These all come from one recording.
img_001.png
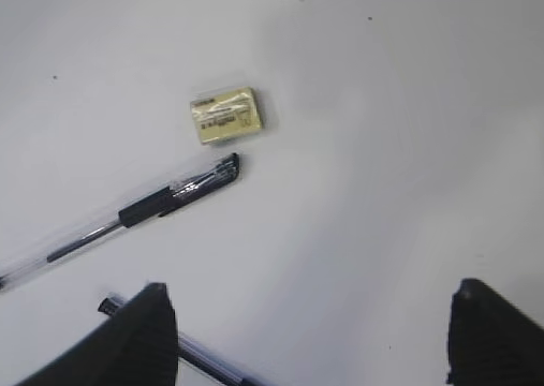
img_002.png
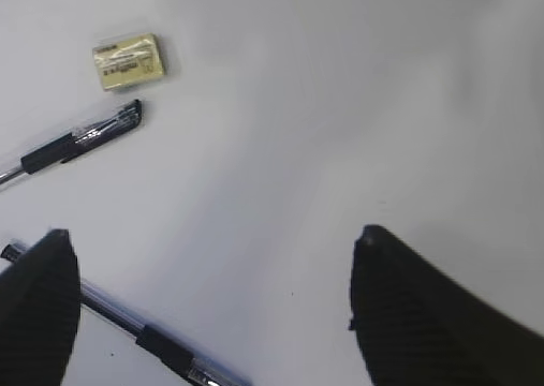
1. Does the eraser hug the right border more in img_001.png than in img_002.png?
Yes.
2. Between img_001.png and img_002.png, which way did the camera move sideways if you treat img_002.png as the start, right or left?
Left.
